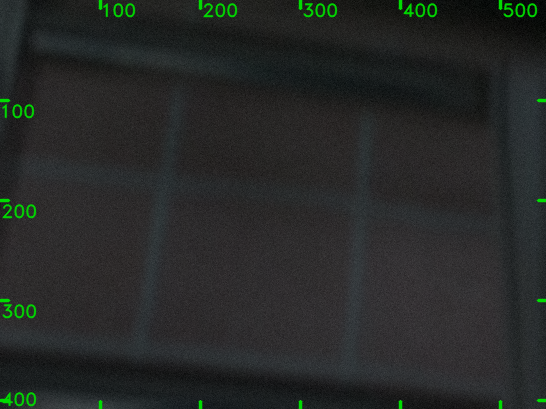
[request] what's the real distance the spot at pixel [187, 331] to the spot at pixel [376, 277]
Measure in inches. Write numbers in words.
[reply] two inches
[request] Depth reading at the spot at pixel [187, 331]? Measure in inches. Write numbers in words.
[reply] ten inches
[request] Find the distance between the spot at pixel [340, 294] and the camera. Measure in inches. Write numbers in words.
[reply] ten inches
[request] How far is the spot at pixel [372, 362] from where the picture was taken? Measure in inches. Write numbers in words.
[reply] ten inches
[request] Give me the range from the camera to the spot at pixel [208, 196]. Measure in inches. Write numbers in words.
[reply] ten inches
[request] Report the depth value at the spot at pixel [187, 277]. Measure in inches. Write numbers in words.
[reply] ten inches
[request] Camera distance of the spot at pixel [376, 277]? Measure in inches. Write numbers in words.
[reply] ten inches
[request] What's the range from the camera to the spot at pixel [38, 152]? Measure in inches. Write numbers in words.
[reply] ten inches
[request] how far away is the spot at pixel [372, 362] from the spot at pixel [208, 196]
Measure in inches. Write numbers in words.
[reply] two inches
